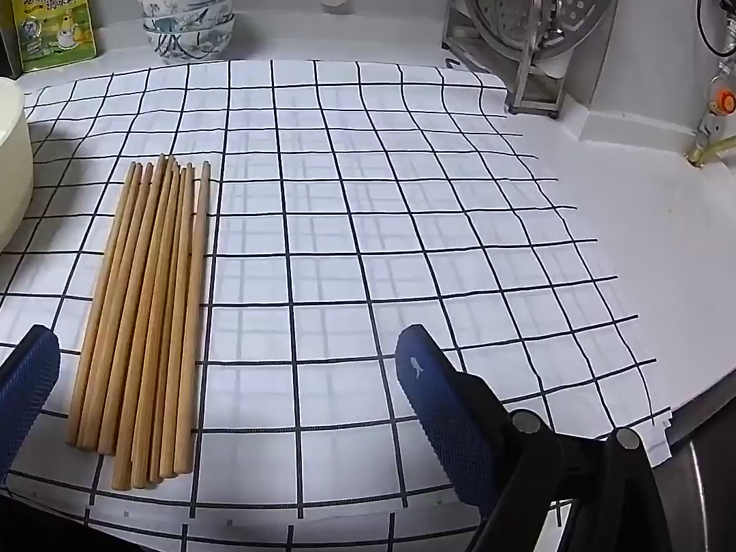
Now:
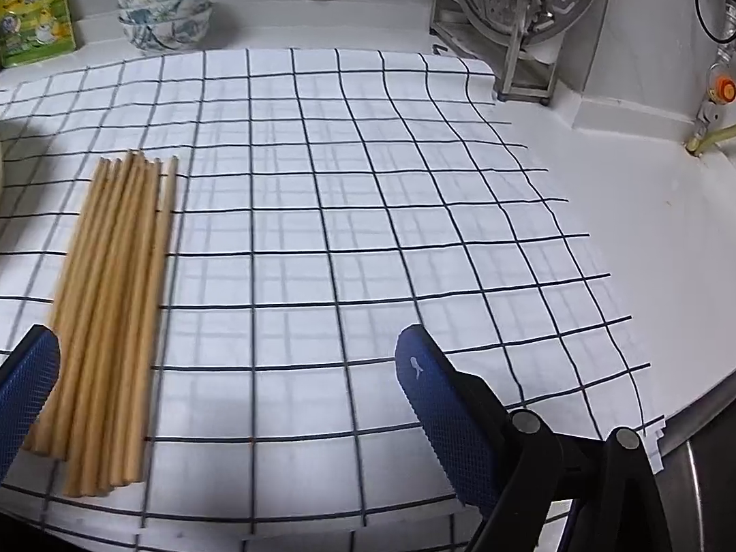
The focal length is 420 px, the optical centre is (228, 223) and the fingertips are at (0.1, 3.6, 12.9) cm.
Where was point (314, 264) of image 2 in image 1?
[346, 265]
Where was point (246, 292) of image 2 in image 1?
[283, 291]
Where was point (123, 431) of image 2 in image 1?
[170, 424]
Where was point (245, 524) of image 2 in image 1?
[293, 509]
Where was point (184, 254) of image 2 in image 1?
[221, 255]
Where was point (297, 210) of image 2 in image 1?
[327, 214]
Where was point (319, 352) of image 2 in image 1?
[355, 347]
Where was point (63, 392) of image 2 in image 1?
[108, 387]
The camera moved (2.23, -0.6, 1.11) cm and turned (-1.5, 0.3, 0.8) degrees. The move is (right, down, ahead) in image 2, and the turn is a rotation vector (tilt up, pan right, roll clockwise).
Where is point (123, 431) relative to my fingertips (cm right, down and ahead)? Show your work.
Same point in image 1: (170, 424)
Lens distortion: too large to triangulate
Depth by eye ≈ 17.7 cm
Right of the camera ≈ -5.0 cm
Down from the camera ≈ 9.8 cm
From the fingertips = (right, down, depth) - fingertips = (-5.0, 9.8, 17.7) - (0.1, 3.6, 12.9) = (-5.1, 6.2, 4.8) cm
Is that point where the fingertips would close? no
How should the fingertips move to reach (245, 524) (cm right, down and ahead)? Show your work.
Same point in image 1: (293, 509)
Lens distortion: too large to triangulate
Depth by eye ≈ 14.5 cm
Right of the camera ≈ 0.7 cm
Down from the camera ≈ 12.8 cm
From the fingertips = (right, down, depth) - fingertips = (0.7, 12.8, 14.5) - (0.1, 3.6, 12.9) = (0.6, 9.2, 1.6) cm
Is that point where the fingertips would close? no
